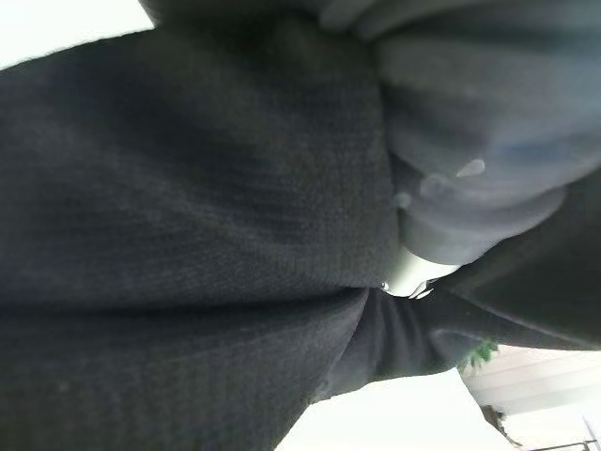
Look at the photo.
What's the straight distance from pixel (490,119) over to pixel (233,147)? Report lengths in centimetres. Just about 5 cm.
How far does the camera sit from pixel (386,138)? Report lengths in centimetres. That's 7 cm.
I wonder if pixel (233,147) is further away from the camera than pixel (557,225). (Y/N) N.
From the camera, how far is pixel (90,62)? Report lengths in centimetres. 5 cm, roughly.
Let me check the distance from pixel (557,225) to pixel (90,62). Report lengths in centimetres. Estimated: 13 cm.
